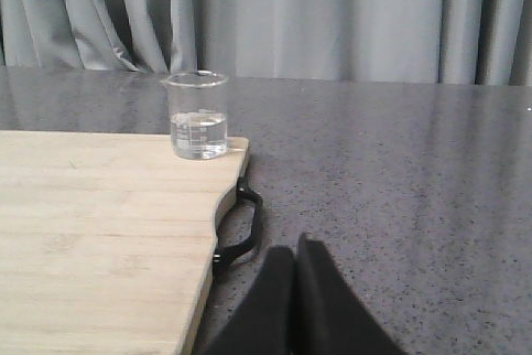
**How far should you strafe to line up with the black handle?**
left 4.0 centimeters

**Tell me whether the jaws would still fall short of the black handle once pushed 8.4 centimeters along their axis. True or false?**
true

